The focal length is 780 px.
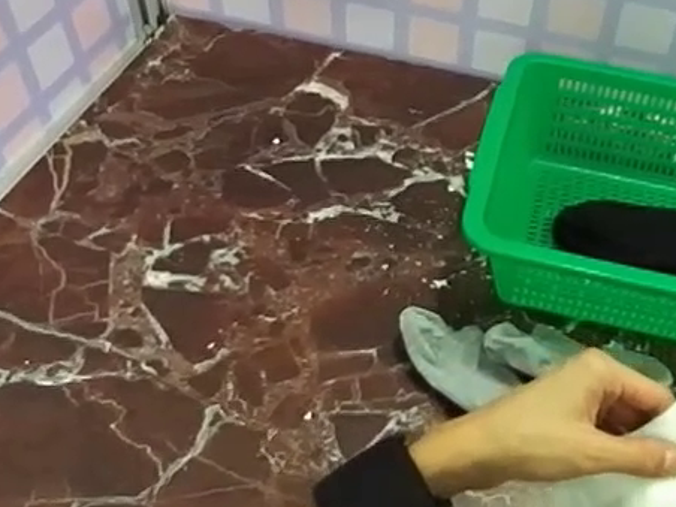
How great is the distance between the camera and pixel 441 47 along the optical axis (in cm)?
91.3

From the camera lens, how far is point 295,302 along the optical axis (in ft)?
2.22

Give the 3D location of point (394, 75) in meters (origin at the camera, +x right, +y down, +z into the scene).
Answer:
(0.064, -0.202, 0.892)

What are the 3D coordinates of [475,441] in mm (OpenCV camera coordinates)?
(70, 96, 398)

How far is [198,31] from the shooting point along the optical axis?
3.104 feet

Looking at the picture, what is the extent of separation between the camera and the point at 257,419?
23.77 inches

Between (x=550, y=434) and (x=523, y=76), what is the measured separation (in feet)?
1.33

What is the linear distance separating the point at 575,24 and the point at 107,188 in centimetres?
50.9

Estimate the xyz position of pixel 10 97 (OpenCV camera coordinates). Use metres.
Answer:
(-0.321, -0.156, 0.848)

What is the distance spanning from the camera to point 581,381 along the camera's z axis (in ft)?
1.35

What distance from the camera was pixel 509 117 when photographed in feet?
2.23

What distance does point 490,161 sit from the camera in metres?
0.63

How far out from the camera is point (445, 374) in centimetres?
60.6

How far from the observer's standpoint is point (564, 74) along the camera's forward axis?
726 mm
